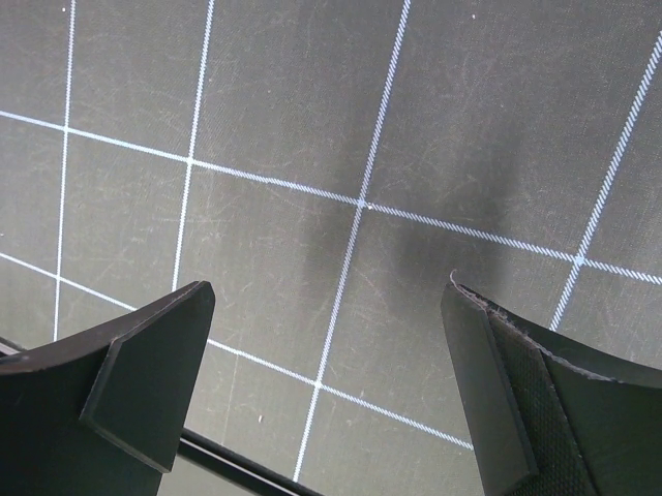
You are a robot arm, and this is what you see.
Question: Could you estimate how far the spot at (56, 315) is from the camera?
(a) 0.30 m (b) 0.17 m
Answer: a

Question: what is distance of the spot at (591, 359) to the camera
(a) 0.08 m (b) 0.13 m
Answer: a

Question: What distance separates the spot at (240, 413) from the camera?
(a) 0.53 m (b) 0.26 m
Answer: b

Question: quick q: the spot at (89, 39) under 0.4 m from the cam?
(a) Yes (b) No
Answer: a

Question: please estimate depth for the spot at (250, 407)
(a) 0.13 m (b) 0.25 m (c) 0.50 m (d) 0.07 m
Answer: b

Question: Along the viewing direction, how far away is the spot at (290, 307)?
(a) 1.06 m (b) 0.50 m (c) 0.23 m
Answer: c

